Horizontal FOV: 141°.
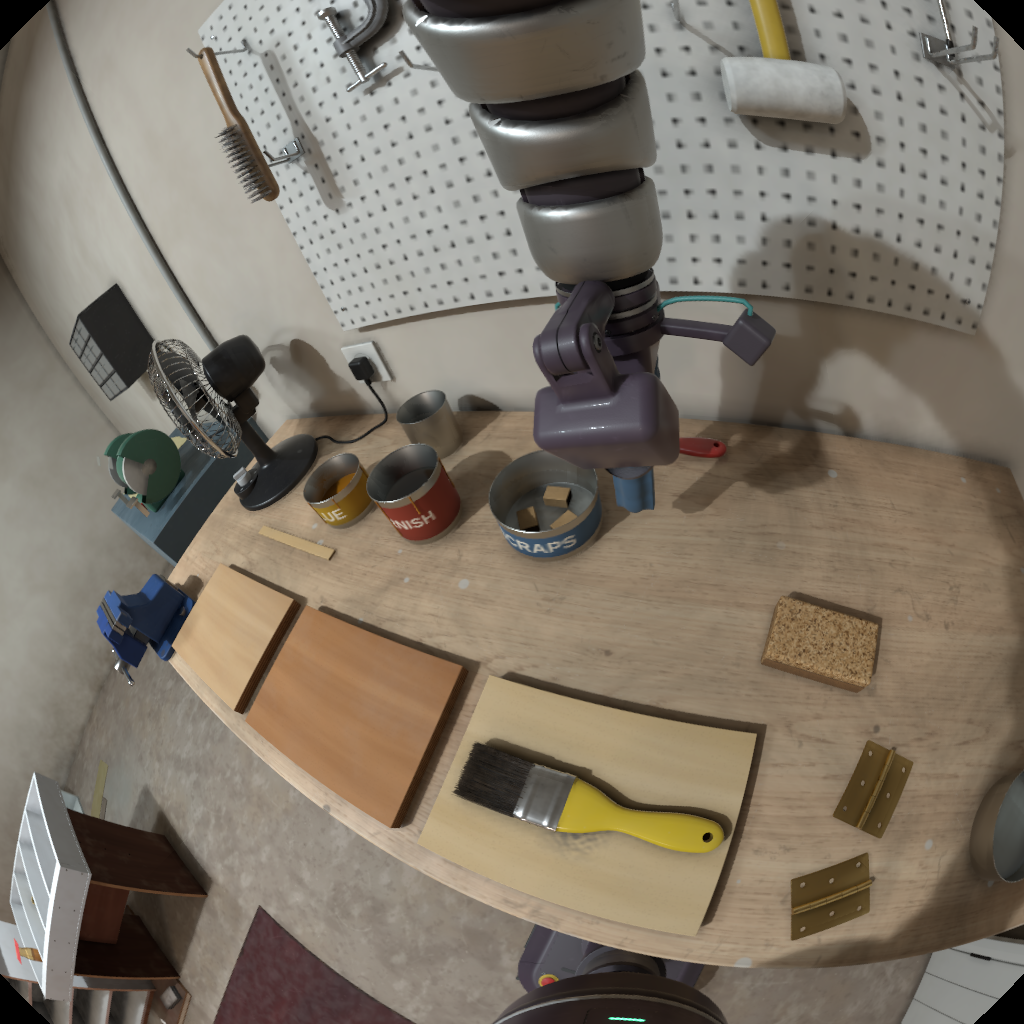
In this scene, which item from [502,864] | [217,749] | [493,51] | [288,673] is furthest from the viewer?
[217,749]

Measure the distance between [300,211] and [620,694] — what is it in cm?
72.7

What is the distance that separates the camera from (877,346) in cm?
33.1

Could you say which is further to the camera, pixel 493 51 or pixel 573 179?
pixel 573 179

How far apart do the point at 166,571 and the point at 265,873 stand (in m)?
2.315

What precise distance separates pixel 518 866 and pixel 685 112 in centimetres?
66.9

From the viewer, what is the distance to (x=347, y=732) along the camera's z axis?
367mm

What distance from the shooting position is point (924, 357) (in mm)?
301

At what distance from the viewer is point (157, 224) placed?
0.507m

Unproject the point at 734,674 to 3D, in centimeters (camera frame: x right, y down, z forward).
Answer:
(20.3, 14.8, 32.1)

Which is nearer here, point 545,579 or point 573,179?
point 573,179

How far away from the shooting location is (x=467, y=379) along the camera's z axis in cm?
64.5

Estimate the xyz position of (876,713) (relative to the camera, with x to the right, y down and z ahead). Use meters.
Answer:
(0.332, 0.184, 0.243)

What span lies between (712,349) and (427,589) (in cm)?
45.8

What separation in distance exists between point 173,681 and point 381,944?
1.761m

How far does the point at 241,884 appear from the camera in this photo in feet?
2.913

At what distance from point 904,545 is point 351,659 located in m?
0.650

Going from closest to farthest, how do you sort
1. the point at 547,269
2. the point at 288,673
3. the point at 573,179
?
the point at 573,179 → the point at 547,269 → the point at 288,673

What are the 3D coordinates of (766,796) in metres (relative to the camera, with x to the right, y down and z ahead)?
(0.212, 0.237, 0.243)

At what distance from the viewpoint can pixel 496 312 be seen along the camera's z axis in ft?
1.721

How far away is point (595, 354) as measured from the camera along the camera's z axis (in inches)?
6.64

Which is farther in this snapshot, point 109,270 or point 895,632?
point 109,270

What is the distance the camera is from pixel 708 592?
0.380m
